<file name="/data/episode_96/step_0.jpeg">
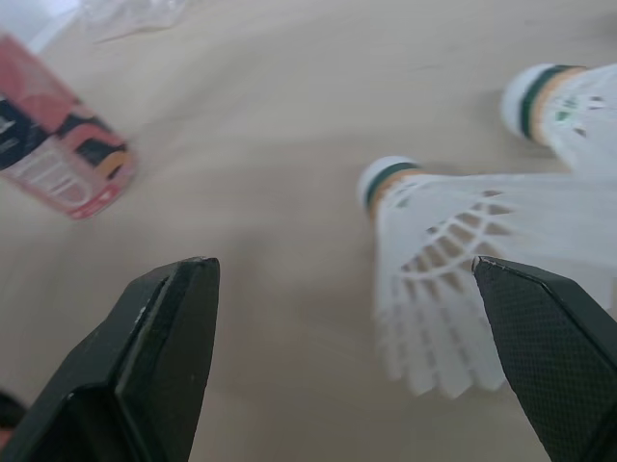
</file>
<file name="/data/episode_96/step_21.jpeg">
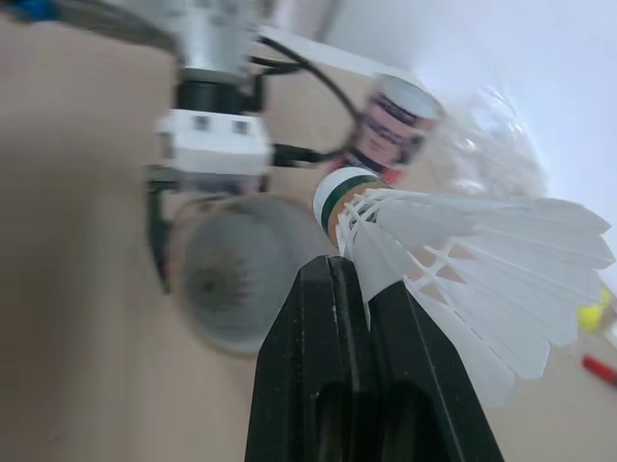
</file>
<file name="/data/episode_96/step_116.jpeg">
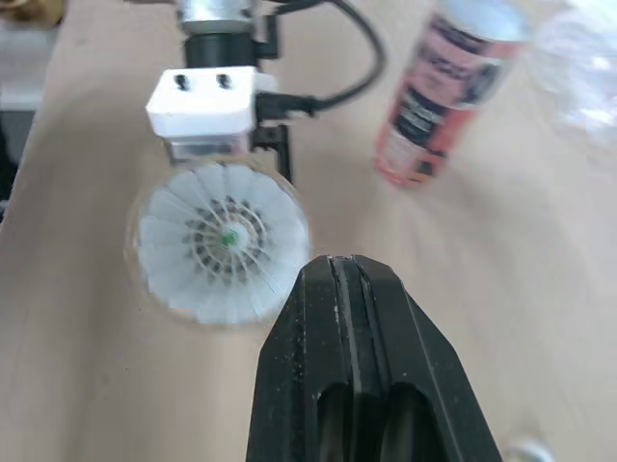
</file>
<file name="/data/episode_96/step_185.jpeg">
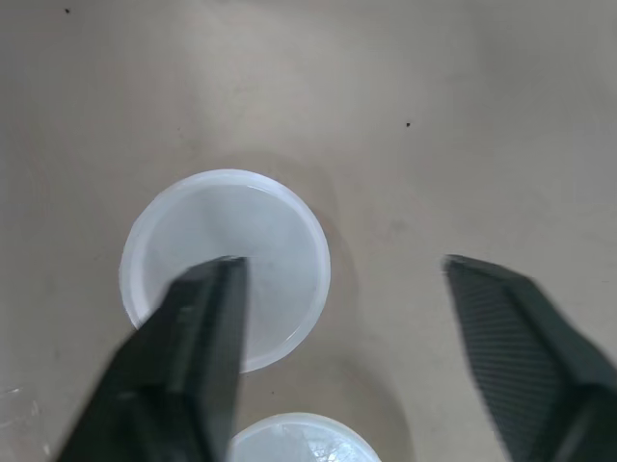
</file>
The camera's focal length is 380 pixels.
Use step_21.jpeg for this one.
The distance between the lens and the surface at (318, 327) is 6.3 cm.
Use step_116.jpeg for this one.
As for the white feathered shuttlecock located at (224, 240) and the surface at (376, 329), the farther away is the white feathered shuttlecock located at (224, 240).
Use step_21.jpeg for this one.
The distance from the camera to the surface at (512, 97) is 63.5 cm.
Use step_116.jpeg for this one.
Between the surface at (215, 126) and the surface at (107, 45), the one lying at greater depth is the surface at (107, 45).
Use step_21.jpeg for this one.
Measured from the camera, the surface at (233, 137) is 18.7 cm away.
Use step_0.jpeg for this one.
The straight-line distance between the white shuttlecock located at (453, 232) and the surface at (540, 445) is 6.3 cm.
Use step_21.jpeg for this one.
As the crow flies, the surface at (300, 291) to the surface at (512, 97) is 70.6 cm.
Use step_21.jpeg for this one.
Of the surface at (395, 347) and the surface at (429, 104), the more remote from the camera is the surface at (429, 104).
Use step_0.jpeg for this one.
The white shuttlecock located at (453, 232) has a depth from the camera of 12.4 cm.
